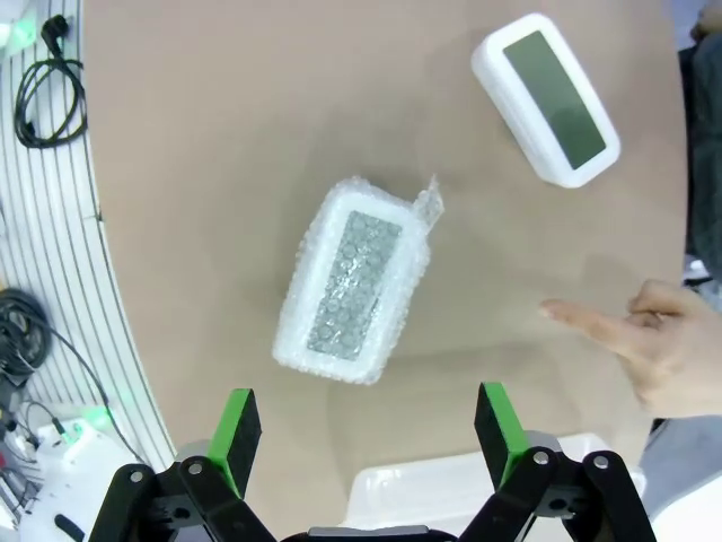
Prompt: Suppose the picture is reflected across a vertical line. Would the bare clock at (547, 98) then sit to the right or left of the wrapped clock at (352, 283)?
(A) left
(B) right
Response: (A) left

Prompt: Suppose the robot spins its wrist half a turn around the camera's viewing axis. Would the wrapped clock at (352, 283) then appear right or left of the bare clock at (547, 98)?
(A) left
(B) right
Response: (B) right

